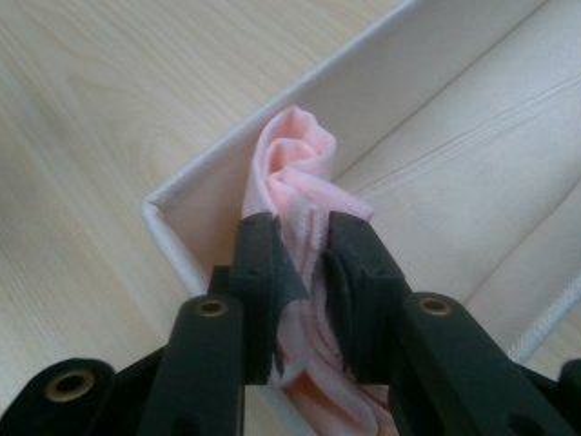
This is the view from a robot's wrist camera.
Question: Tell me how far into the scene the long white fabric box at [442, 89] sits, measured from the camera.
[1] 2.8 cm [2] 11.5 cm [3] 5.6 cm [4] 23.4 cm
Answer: 4

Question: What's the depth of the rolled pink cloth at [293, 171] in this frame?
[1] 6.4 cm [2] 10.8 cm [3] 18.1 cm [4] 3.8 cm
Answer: 2

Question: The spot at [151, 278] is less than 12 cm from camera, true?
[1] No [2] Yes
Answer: 1

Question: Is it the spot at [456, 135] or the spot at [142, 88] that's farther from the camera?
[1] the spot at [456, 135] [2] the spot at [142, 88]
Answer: 2

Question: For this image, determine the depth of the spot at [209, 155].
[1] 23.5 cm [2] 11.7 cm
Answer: 2

